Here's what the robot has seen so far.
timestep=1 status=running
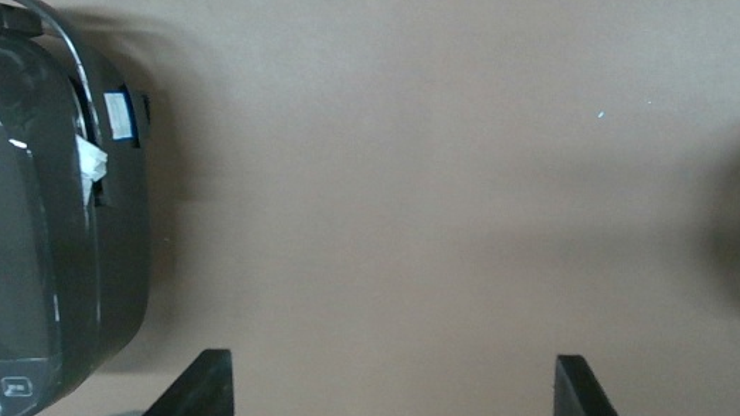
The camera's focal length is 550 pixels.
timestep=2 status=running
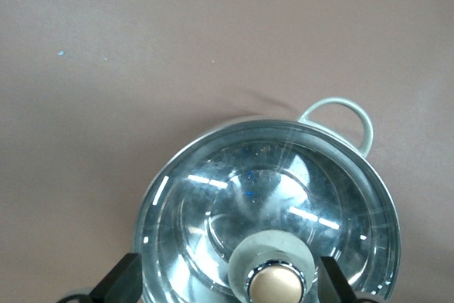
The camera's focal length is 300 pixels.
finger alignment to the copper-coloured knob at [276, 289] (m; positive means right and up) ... +0.029, -0.033
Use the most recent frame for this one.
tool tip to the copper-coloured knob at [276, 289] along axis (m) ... 0.042
